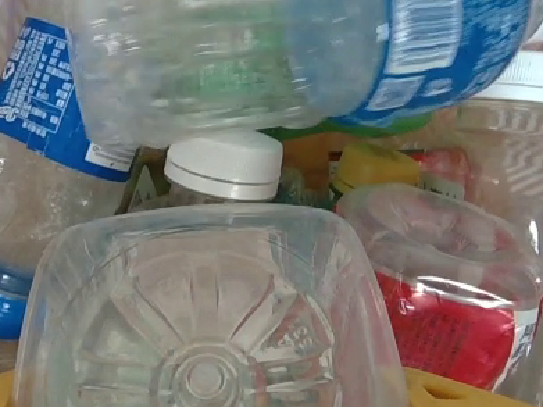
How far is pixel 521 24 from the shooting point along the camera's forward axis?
15.2 centimetres

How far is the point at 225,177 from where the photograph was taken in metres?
0.139

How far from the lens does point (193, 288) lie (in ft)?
0.310

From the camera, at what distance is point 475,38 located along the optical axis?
0.146 metres

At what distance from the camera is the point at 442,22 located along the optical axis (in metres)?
0.140

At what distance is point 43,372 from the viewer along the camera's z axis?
8.0cm

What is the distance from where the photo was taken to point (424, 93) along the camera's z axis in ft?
0.495

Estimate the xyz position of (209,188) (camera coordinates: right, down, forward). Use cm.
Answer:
(-1.6, -0.4, 13.8)

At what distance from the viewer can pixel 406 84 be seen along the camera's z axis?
145mm

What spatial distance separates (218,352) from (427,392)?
32 mm

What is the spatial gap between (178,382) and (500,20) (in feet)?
0.398

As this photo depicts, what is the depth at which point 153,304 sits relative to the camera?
9.2 centimetres

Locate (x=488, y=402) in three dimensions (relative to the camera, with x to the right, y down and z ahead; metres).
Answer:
(0.030, 0.028, 0.081)

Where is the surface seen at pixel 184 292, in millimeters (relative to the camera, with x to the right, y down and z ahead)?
(-15, 15, 94)
